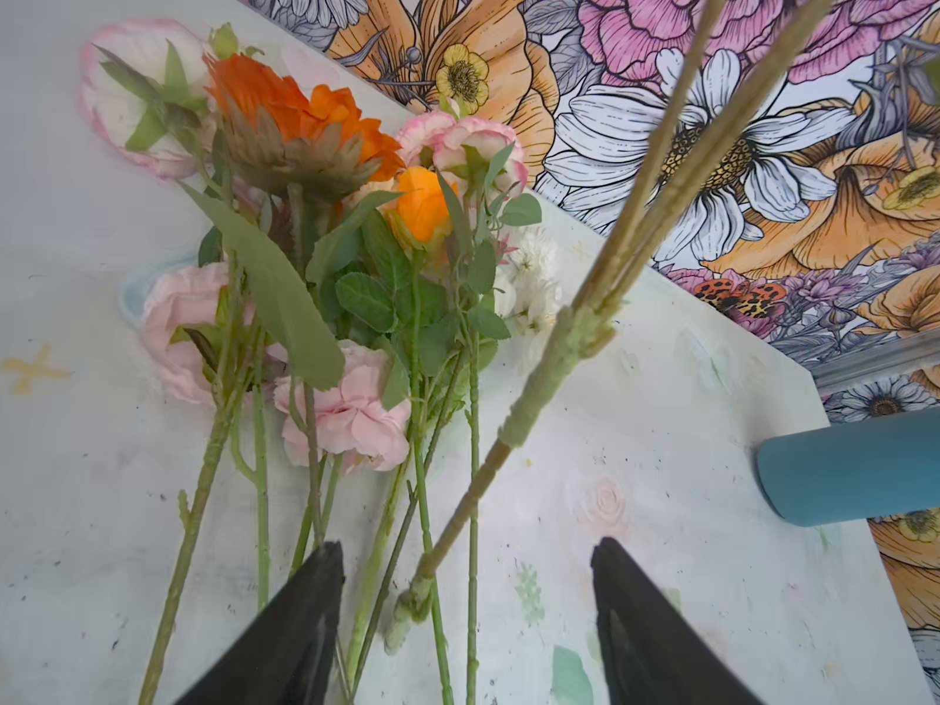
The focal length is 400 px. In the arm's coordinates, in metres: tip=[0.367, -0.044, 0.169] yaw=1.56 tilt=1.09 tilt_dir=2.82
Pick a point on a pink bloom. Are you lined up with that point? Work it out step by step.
Pink bloom: pixel (114, 108)
Going straight down, the gripper lands at: (316, 583)
Error right in the picture ~ -0.161 m
Error up in the picture ~ 0.219 m
Picture right, in the arm's axes = (cos(yaw), sin(yaw)) = (cos(1.56), sin(1.56)) = (0.011, 1.000)
Picture up, in the arm's axes = (-sin(yaw), cos(yaw)) = (-1.000, 0.011)
Move = error right * picture right + error up * picture up = -0.161 * (0.011, 1.000) + 0.219 * (-1.000, 0.011) = (-0.221, -0.159) m
Goal = tip + move = (0.367, -0.044) + (-0.221, -0.159) = (0.146, -0.203) m
Length of the move = sqrt((-0.221)**2 + (-0.159)**2) = 0.272 m
Lined up (within 0.02 m)? 0.272 >= 0.02, so no
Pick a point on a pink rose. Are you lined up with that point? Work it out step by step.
Pink rose: pixel (356, 427)
Going straight down, the gripper lands at: (316, 583)
Error right in the picture ~ -0.004 m
Error up in the picture ~ 0.063 m
Picture right, in the arm's axes = (cos(yaw), sin(yaw)) = (cos(1.56), sin(1.56)) = (0.011, 1.000)
Picture up, in the arm's axes = (-sin(yaw), cos(yaw)) = (-1.000, 0.011)
Move = error right * picture right + error up * picture up = -0.004 * (0.011, 1.000) + 0.063 * (-1.000, 0.011) = (-0.063, -0.003) m
Goal = tip + move = (0.367, -0.044) + (-0.063, -0.003) = (0.304, -0.047) m
Length of the move = sqrt((-0.063)**2 + (-0.003)**2) = 0.063 m
Lined up (within 0.02 m)? 0.063 >= 0.02, so no
